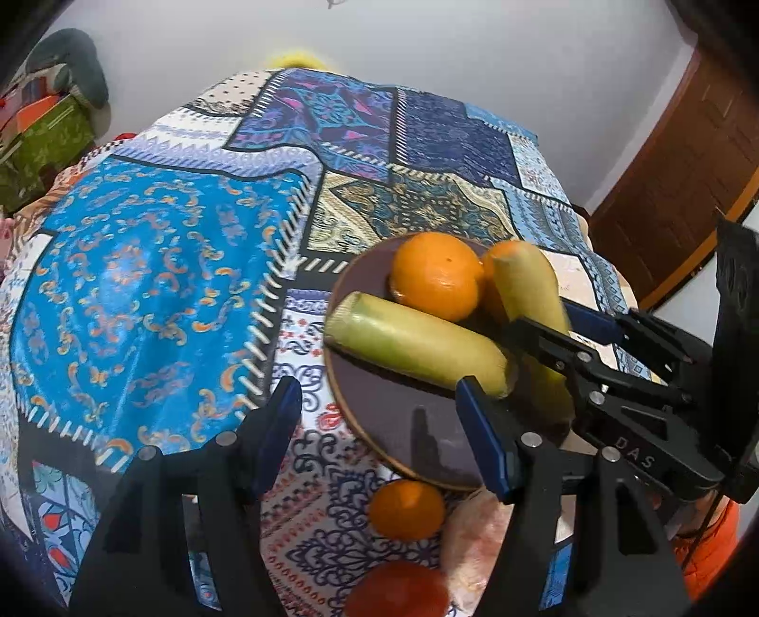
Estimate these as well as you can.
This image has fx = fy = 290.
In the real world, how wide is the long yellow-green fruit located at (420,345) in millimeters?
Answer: 35
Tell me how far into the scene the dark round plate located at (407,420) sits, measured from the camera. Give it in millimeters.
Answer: 154
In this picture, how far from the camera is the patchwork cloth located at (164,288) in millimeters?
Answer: 146
